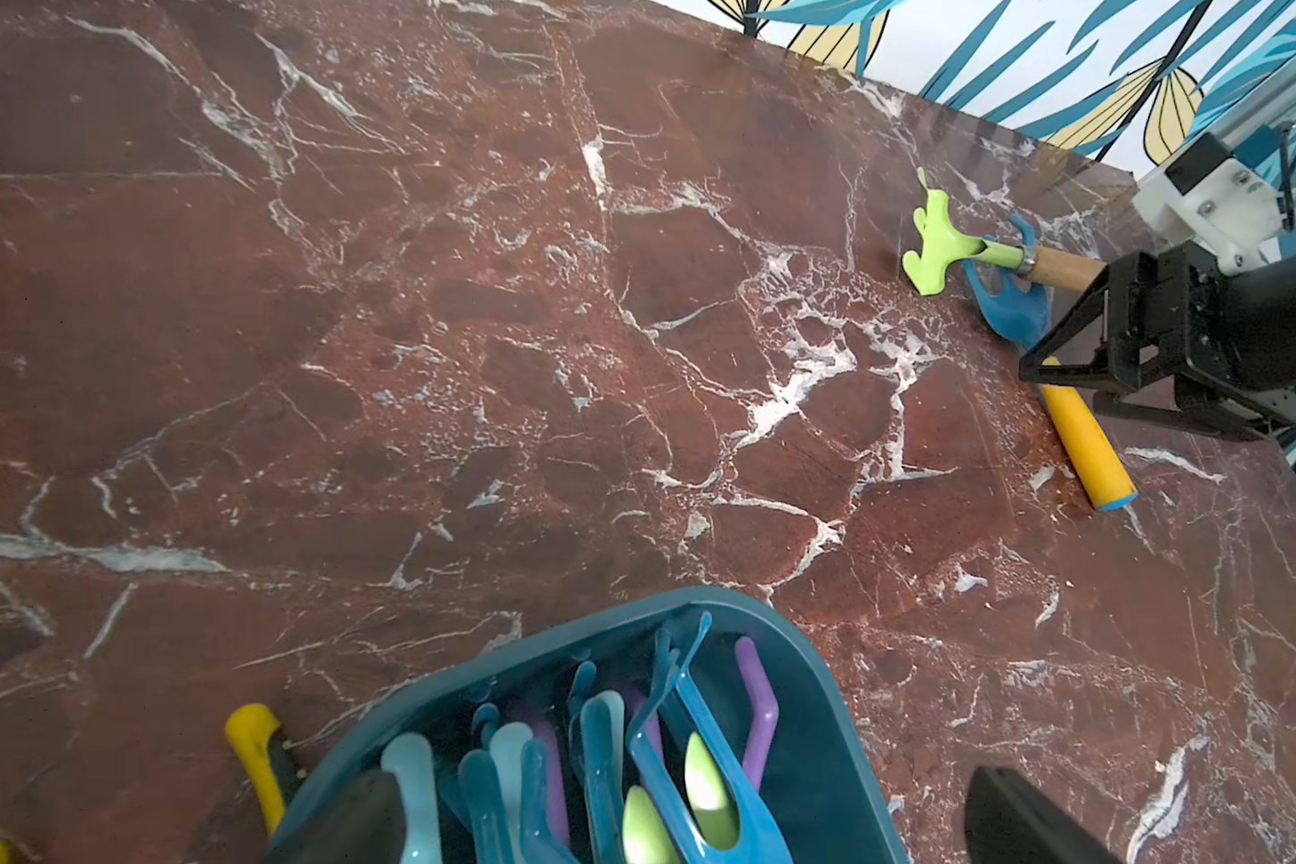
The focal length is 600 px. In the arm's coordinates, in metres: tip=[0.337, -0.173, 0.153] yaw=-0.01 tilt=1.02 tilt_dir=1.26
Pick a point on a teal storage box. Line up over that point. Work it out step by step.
Teal storage box: pixel (847, 729)
Spot straight below the gripper: (547, 795)
Gap right in the image ~ 0.090 m
Gap up in the image ~ 0.017 m
Image right, in the arm's axes = (cos(yaw), sin(yaw)) = (cos(-0.01), sin(-0.01)) = (1.000, -0.010)
Image up, in the arm's axes = (-sin(yaw), cos(yaw)) = (0.010, 1.000)
Move = gap right * image right + gap up * image up = 0.090 * (1.000, -0.010) + 0.017 * (0.010, 1.000) = (0.090, 0.016) m
Goal = tip + move = (0.337, -0.173) + (0.090, 0.016) = (0.427, -0.157) m
Distance to move = sqrt(0.090**2 + 0.016**2) = 0.091 m
Lined up already (within 0.02 m)? 0.091 >= 0.02, so no
